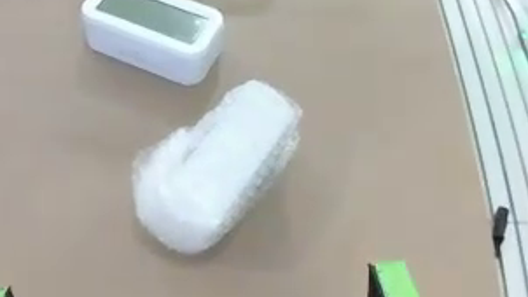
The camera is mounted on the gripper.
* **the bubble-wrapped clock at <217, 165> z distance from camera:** 47.8 centimeters
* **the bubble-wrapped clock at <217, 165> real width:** 8.0 centimeters
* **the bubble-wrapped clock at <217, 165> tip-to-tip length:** 16.0 centimeters
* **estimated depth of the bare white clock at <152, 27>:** 60.8 centimeters
